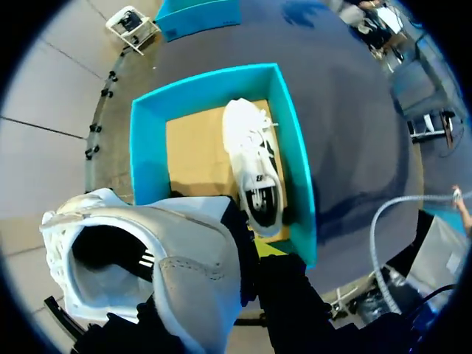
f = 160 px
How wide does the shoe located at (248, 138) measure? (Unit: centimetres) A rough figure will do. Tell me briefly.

Width-wise, the shoe located at (248, 138) comes in at 8 cm.

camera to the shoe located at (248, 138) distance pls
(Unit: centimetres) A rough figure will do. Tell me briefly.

The depth of the shoe located at (248, 138) is 28 cm.

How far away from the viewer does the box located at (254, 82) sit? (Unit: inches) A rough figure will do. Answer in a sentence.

In this image, the depth of the box located at (254, 82) is roughly 11 in.

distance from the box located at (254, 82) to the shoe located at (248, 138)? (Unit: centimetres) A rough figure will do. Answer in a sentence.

A straight line from the box located at (254, 82) to the shoe located at (248, 138) would be 13 cm long.

